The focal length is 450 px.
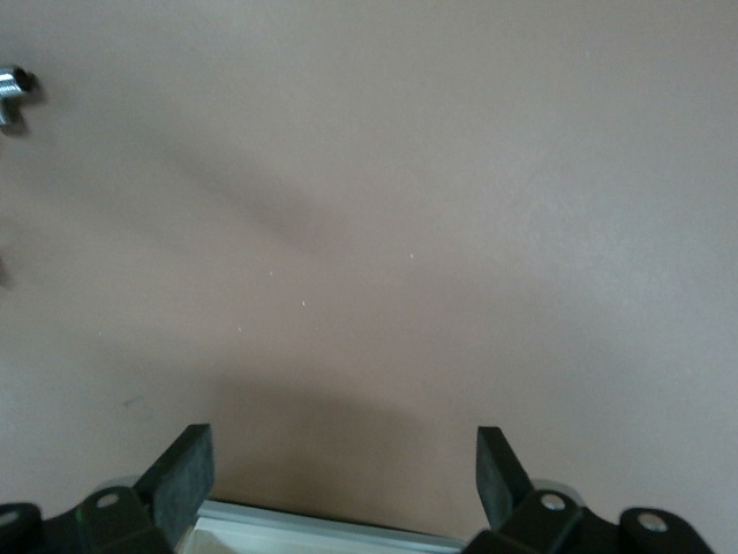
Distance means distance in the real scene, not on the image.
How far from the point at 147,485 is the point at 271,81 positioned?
0.279m

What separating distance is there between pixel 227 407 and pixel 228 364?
4.4 centimetres

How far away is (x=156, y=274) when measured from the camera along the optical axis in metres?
0.359

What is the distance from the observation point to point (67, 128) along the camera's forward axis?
0.325 meters

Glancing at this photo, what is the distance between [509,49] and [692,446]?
382 mm

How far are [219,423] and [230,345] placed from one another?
3.11 inches

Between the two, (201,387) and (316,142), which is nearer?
(316,142)

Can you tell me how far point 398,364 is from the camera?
1.254 ft

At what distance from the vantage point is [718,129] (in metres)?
0.322

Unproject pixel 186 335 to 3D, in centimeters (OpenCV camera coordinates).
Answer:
(-15.7, 4.5, 37.5)

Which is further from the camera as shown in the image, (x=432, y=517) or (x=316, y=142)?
(x=432, y=517)

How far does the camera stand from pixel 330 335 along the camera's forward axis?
1.228ft

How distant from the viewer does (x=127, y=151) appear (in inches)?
12.99

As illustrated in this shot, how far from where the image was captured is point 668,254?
0.351 meters

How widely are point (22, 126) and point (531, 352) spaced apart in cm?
43.1

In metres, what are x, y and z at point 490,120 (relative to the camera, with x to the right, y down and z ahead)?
(0.085, -0.116, 0.321)

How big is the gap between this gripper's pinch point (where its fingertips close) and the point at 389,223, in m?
0.211

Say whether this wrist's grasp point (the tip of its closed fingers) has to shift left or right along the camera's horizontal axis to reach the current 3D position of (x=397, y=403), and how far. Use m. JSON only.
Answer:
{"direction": "right", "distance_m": 0.032}

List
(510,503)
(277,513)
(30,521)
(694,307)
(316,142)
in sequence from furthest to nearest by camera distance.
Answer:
(277,513), (694,307), (316,142), (510,503), (30,521)

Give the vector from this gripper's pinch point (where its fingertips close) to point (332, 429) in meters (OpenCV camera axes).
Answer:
(-0.026, 0.071, 0.239)

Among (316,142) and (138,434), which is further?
(138,434)

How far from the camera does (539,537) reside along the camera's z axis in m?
0.091

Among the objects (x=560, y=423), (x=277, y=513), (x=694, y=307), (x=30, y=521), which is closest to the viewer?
(x=30, y=521)

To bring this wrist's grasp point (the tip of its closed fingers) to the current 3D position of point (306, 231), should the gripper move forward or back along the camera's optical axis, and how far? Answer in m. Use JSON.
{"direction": "forward", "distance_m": 0.183}

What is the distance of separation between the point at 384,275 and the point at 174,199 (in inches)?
6.77

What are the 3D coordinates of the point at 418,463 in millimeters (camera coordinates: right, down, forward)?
(42, 168, 414)

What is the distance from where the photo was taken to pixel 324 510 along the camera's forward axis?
1.420 feet
